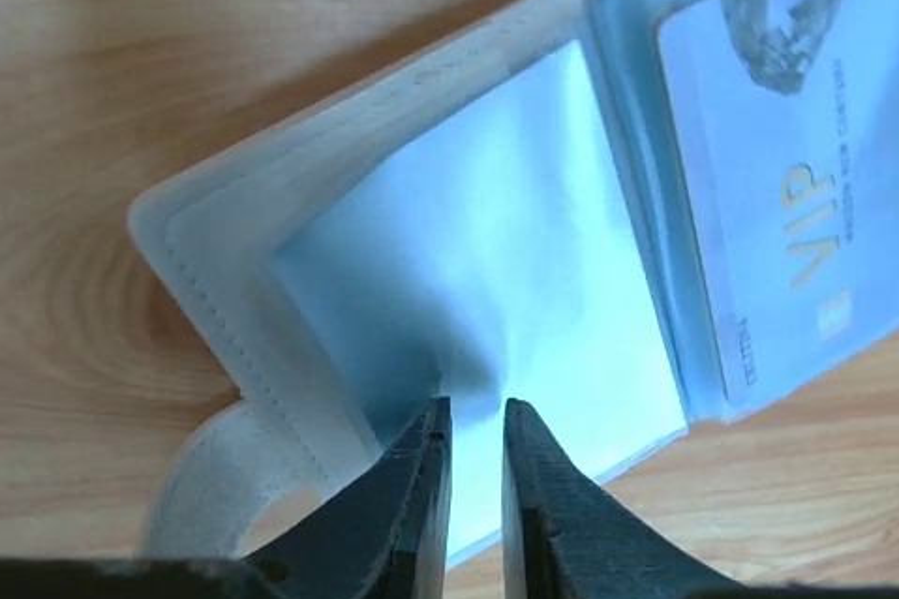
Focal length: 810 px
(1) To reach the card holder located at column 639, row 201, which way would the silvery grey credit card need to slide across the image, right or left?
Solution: left
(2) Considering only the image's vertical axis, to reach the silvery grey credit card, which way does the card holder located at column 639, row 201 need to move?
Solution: up
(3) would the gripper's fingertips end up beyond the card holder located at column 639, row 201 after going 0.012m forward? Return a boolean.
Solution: false
